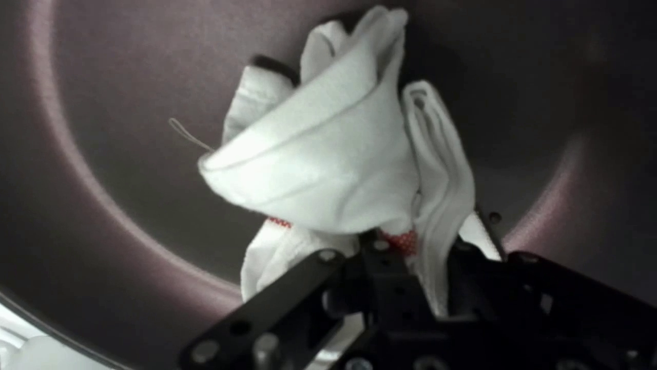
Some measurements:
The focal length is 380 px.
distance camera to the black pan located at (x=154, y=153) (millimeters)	184
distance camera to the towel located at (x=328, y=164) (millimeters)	132
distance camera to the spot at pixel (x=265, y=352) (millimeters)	85
